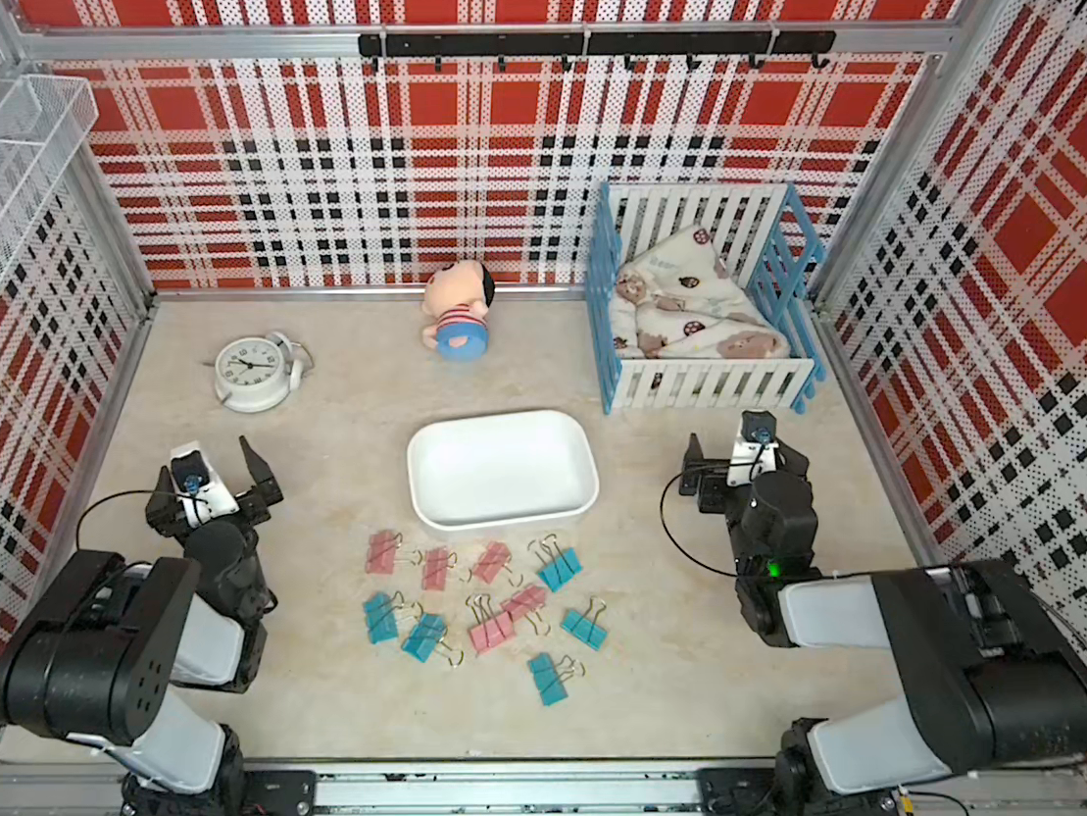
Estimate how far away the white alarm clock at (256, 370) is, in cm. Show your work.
True size ≈ 14.3 cm
Edge pixels: (222, 404), (289, 337)
Size in the image = √((289 - 222)² + (404 - 337)²) = 95 px
Focal length ≈ 720 px
Distance = focal length · true size / size in the image = 720 · 14.3 / 95 = 108.4 cm
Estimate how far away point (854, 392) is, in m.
1.16
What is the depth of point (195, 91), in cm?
99.6
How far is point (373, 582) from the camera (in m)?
0.91
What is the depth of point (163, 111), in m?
1.01
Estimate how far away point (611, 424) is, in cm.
106.6
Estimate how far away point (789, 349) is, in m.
1.06
